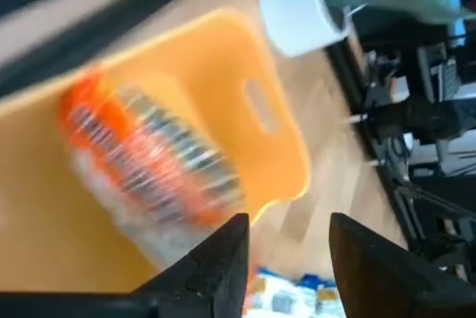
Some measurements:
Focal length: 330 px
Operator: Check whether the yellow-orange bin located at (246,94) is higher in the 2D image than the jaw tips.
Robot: Yes.
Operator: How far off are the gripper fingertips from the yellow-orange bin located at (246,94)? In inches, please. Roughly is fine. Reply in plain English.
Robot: Measured from the fingertips, the yellow-orange bin located at (246,94) is 7 in away.
